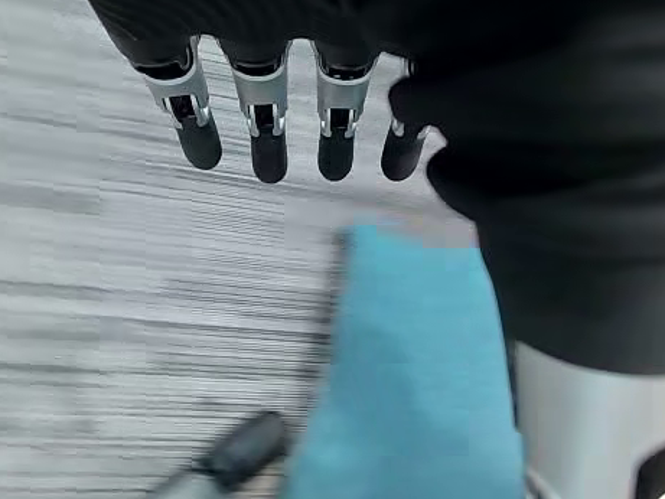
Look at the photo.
Given pixel <577, 369> and pixel <152, 43>, return the one closer to the camera.
[a] pixel <577, 369>
[b] pixel <152, 43>
a
distance from camera to pixel <192, 31>?
[a] 61 mm
[b] 131 mm
[c] 89 mm
[d] 193 mm
c
Is pixel <659, 114> in front of pixel <240, 35>, as seen from the camera?
[a] No
[b] Yes
b
Camera-to-pixel <279, 29> range?
[a] 87 mm
[b] 57 mm
[c] 38 mm
[d] 132 mm
a
Roughly how far is pixel <659, 114> from pixel <240, 35> in the actual scene?
[a] 36 mm
[b] 70 mm
b
Pixel <661, 456> and pixel <577, 369>: distance in mm?
18 mm
